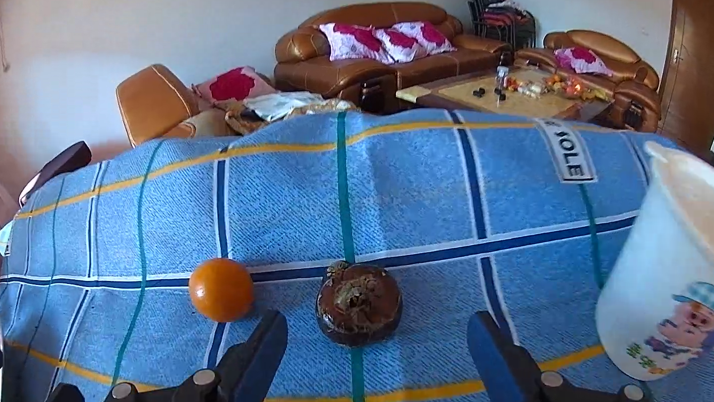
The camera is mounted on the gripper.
If the gripper fingers can only open to 1.7 cm, is the dark brown mangosteen narrow enough to fit between them? Return a boolean. Answer: False
Which direction on screen, down or up, brings the dark brown mangosteen to the blue plaid cloth seen at 422,214? Answer: Up.
